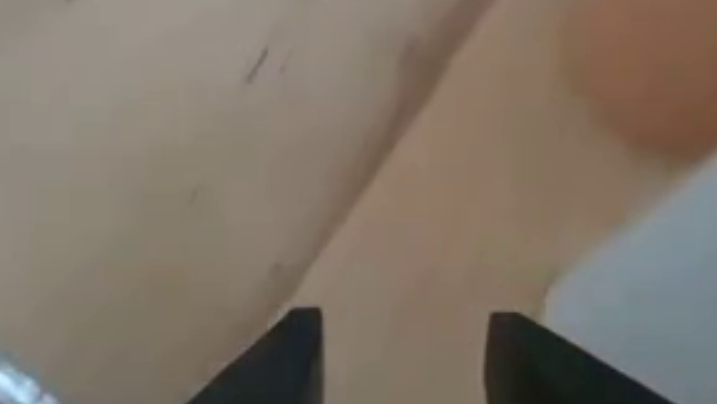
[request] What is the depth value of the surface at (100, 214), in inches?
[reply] 5.3 in
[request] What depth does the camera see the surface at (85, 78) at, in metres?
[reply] 0.143 m
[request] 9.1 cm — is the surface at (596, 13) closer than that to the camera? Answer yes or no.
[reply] no
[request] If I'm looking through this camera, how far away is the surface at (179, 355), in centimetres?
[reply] 13.0 cm
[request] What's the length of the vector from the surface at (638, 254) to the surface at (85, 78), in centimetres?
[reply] 10.0 cm
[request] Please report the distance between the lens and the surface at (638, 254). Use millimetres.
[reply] 130 mm
